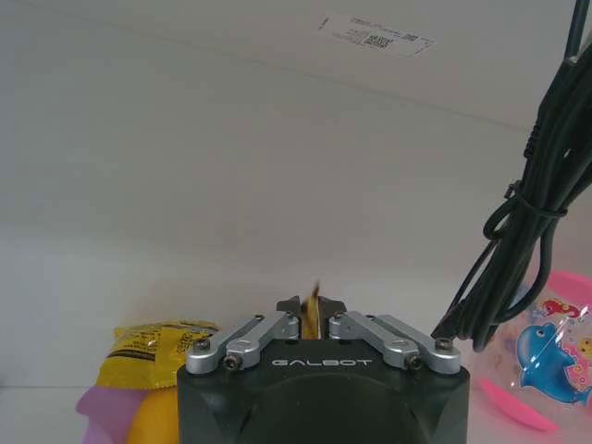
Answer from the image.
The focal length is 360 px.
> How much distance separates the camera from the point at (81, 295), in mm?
About 358 millimeters
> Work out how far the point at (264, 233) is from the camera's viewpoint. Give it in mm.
About 392 millimeters
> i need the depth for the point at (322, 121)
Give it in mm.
About 382 millimeters
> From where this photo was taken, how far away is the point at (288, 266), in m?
About 0.404 meters
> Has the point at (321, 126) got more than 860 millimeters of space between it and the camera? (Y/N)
N
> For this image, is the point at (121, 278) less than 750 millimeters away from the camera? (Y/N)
Y
